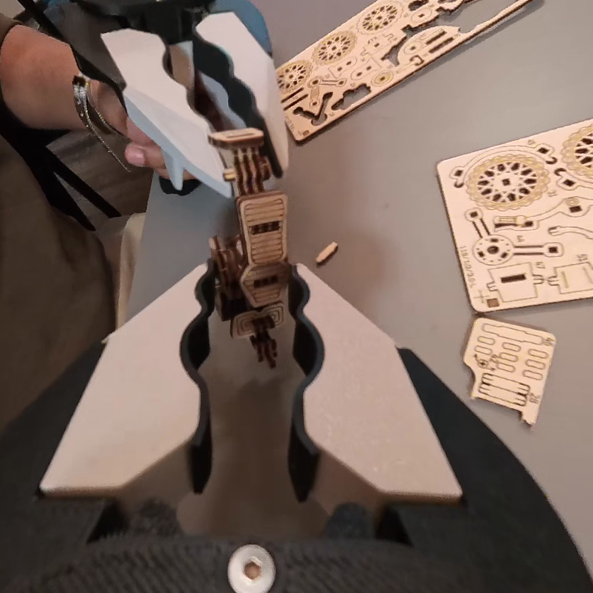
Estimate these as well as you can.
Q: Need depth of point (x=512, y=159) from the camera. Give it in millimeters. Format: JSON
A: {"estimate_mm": 210}
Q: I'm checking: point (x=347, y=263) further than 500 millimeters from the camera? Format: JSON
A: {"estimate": false}
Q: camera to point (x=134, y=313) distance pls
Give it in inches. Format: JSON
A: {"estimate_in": 10.0}
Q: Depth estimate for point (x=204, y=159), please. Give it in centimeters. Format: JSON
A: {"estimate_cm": 14.9}
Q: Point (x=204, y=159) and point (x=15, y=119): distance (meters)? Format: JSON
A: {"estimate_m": 0.334}
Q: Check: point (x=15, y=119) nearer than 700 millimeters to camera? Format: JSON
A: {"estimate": true}
